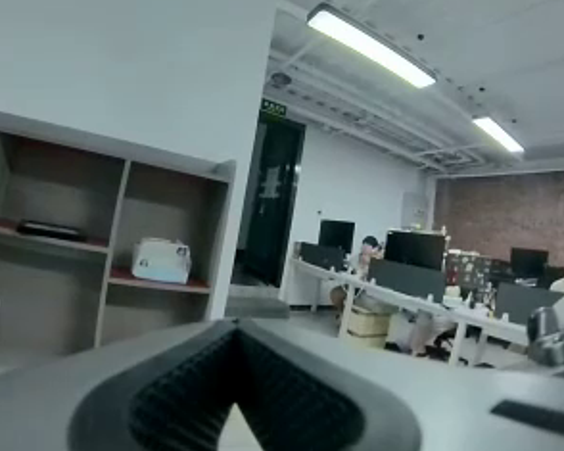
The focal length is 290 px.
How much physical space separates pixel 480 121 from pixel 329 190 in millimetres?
2046

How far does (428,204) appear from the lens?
5105mm

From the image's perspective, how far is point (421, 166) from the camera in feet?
16.305

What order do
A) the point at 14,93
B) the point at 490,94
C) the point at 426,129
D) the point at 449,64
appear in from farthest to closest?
the point at 426,129 > the point at 490,94 > the point at 449,64 > the point at 14,93

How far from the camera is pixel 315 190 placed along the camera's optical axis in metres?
3.918

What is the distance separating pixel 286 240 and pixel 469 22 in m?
2.961

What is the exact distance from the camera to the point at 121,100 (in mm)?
614

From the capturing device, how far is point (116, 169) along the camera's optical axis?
629 millimetres

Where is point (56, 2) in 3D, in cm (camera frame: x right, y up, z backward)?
(-57.7, 58.0, -47.6)

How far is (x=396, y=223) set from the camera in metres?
4.723

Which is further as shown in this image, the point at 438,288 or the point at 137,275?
the point at 438,288

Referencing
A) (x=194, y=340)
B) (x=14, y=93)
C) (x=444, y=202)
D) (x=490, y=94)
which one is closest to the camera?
(x=194, y=340)

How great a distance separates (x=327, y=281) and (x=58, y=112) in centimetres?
382.4

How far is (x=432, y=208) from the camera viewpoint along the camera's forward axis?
16.954ft

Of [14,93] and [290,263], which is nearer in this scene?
[14,93]

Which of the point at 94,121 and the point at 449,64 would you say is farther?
the point at 449,64

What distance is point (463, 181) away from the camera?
185.84 inches

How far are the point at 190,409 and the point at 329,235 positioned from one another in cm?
338.8

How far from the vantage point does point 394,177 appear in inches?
182.69

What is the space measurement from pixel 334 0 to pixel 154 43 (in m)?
1.813

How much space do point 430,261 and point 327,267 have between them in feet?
3.978

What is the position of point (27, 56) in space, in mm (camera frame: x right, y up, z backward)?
(-621, 409, -468)

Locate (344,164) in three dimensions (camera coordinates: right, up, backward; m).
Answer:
(0.913, 0.870, -4.127)
